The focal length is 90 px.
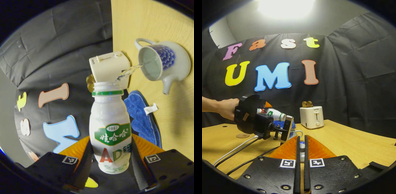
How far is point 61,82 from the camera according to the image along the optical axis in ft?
1.516

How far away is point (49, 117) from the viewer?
490mm

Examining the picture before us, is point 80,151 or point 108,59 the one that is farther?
point 108,59

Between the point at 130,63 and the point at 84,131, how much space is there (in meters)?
0.451

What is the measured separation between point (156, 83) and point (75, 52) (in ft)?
1.530

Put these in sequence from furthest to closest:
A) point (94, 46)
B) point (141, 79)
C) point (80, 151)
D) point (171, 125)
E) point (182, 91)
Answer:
point (94, 46)
point (141, 79)
point (171, 125)
point (182, 91)
point (80, 151)

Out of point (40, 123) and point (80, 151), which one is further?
point (40, 123)

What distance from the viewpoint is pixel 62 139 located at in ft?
1.450

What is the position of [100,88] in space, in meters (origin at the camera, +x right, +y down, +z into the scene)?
(0.003, -0.010, 0.089)

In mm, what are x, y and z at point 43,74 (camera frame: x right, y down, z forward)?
(-358, -162, 465)

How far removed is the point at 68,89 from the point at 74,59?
204 millimetres

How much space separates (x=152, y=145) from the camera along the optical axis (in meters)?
0.075

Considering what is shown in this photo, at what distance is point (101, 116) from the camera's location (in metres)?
0.085

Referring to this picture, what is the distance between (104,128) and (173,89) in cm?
19.4

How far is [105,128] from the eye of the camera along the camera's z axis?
0.081 m

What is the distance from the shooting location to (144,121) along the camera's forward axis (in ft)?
0.911

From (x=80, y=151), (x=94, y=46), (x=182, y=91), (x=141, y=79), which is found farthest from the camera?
(x=94, y=46)

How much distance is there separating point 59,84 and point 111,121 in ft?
1.513

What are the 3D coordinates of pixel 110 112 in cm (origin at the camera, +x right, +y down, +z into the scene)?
(1.3, 1.8, 8.4)

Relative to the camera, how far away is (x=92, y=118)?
3.63 inches

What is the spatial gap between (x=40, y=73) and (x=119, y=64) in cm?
49.9

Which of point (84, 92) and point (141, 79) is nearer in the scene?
point (141, 79)

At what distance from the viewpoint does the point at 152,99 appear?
0.820 feet
